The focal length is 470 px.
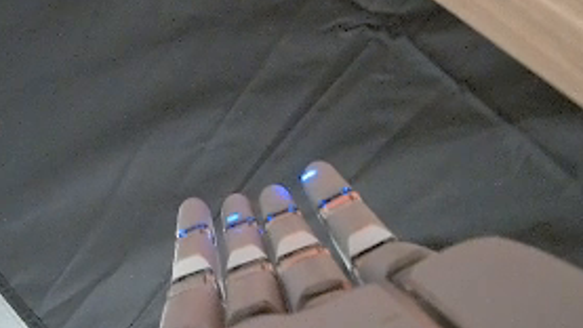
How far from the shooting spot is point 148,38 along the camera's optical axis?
76.9cm

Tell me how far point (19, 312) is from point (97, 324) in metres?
0.196

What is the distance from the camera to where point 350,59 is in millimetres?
714

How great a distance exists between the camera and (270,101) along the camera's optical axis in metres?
0.740

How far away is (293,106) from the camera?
2.406 feet

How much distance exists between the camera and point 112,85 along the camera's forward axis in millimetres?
788

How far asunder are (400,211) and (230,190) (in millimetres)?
254

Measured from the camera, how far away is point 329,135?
72.7 centimetres

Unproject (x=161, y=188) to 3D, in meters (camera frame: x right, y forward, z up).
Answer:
(-0.228, 0.782, -0.039)

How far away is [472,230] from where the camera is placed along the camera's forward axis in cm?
70.6

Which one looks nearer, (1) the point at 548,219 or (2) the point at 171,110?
(1) the point at 548,219

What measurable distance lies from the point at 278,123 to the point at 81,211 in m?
0.404

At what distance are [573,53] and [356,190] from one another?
11.94 inches

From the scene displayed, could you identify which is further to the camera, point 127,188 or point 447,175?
point 127,188

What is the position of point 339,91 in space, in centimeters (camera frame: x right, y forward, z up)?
(6.1, 72.1, 9.4)

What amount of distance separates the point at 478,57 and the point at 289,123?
0.252m

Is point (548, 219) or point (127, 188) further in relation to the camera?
point (127, 188)

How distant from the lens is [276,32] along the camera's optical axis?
730mm

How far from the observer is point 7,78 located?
2.724 ft

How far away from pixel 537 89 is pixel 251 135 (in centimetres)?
36.9

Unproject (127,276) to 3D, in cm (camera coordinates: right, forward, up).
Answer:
(-30.2, 80.8, -19.1)
